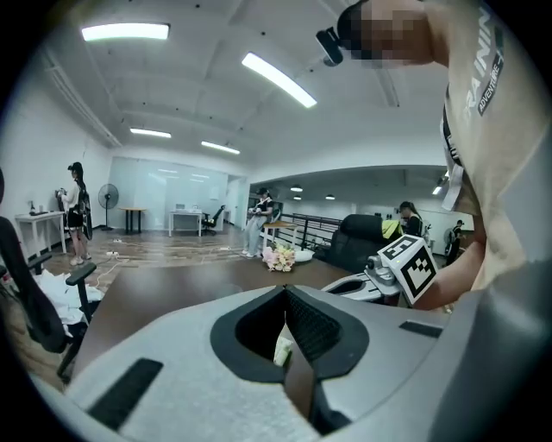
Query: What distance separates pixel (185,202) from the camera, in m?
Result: 3.955 metres
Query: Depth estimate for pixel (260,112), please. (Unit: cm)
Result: 274.5 centimetres
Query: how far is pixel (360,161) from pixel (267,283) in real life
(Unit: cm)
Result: 264.6 centimetres
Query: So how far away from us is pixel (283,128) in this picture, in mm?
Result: 3271 millimetres
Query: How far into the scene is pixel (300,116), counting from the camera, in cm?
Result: 269.5 centimetres
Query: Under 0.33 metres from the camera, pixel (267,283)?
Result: no
